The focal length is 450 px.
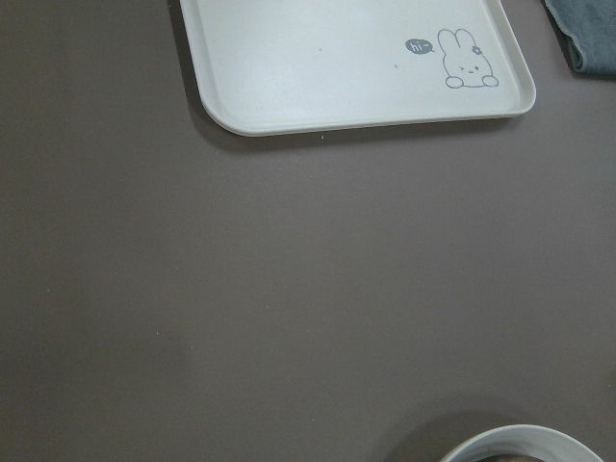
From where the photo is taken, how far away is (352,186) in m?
0.334

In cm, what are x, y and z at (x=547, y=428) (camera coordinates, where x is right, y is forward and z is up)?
(15.6, 29.2, -12.8)

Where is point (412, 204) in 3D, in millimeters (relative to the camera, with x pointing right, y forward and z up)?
(80, 346, 23)

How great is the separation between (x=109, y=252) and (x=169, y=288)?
0.136 ft

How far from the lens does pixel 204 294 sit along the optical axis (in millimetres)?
277

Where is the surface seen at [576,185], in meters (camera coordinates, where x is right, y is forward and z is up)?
(0.244, 0.408, 0.044)

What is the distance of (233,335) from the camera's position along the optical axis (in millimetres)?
275

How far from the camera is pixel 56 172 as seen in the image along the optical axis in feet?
0.891

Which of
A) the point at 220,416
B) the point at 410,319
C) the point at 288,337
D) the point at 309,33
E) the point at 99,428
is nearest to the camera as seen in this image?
the point at 99,428

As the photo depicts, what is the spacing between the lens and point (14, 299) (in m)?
0.245

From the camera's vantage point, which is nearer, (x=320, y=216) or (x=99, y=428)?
(x=99, y=428)

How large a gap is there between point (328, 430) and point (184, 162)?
7.70 inches

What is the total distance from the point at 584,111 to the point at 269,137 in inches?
13.00

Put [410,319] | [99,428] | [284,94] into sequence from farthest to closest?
[284,94] → [410,319] → [99,428]

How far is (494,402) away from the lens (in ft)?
1.039

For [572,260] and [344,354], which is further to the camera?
[572,260]

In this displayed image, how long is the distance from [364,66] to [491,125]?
126 millimetres

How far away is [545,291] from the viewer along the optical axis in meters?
0.361

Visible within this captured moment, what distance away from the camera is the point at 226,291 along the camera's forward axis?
0.282m

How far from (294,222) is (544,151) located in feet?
0.836

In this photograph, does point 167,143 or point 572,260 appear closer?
point 167,143

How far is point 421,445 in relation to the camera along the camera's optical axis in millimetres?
291

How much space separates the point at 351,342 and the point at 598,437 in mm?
209
